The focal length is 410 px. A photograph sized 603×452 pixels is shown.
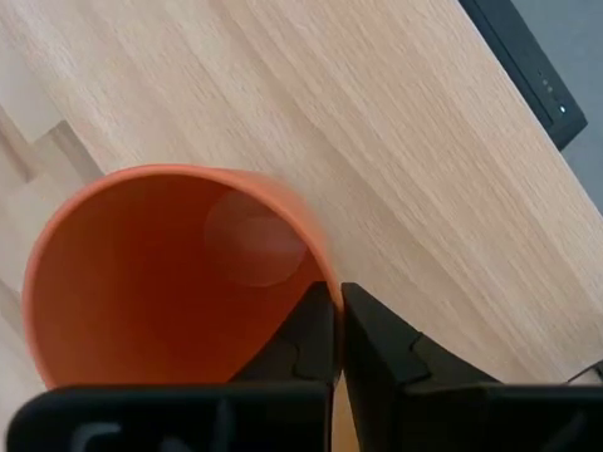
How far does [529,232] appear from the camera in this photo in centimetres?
20.6

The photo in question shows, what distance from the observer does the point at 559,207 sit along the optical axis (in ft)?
0.67

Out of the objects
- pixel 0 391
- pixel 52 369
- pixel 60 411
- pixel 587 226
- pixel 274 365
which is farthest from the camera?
pixel 0 391

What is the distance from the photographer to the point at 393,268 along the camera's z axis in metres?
0.22

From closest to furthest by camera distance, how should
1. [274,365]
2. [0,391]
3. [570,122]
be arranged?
[274,365]
[0,391]
[570,122]

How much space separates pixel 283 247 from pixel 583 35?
1513mm

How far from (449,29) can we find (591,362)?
0.18 m

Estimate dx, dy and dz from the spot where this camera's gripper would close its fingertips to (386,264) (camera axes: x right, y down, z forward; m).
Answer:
(0.034, 0.001, 0.108)

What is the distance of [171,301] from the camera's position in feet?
0.50

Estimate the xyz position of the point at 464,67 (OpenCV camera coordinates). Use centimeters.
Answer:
(8.2, -8.0, 20.6)

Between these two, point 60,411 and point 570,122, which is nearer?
point 60,411

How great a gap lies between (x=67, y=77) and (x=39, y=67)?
15 millimetres

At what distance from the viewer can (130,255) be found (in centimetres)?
13.5

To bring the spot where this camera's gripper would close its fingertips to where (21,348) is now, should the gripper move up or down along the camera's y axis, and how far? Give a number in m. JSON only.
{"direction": "down", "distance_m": 0.094}

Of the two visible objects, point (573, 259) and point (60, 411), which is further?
point (573, 259)

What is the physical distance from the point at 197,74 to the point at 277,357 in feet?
0.63

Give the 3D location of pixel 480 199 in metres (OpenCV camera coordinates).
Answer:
(0.092, -0.014, 0.208)

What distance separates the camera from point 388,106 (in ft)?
0.69

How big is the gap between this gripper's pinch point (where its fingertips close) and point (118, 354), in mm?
69

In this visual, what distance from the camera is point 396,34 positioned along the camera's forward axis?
209 millimetres

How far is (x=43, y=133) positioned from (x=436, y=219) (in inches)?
14.05

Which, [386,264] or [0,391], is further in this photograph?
[0,391]

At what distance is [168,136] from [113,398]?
20.3 centimetres

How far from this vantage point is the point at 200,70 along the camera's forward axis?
0.721 feet

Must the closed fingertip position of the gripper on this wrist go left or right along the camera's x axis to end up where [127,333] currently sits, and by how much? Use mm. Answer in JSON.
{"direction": "left", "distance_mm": 66}

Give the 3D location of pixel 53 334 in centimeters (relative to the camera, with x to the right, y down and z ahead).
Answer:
(-6.3, 2.8, 10.3)

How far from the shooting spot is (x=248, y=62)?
0.22 m
